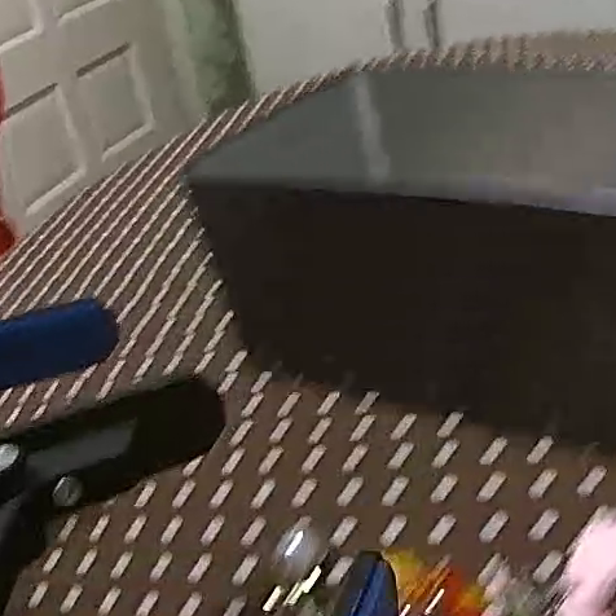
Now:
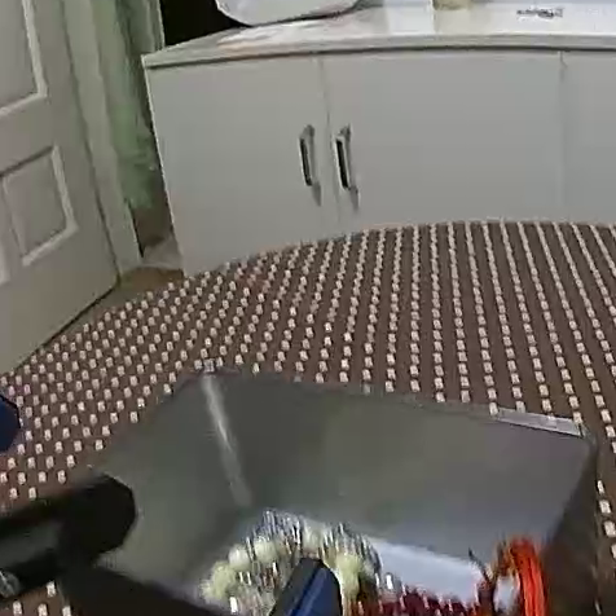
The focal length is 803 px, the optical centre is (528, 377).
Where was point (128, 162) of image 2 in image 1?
[206, 59]
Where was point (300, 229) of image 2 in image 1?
hidden
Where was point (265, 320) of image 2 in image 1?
hidden
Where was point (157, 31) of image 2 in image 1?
out of view
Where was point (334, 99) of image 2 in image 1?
out of view
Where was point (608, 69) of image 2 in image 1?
out of view
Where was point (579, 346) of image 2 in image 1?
out of view
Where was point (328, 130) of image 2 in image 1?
out of view
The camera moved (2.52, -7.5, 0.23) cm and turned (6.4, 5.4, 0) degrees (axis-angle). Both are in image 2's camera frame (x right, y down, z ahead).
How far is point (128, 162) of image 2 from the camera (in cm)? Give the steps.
Match in image 1: (206, 59)
Lens distortion: too large to triangulate
Estimated depth ≈ 224.6 cm
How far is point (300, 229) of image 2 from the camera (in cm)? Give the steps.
Match in image 1: hidden, so can't triangulate
Estimated depth ≈ 125.5 cm
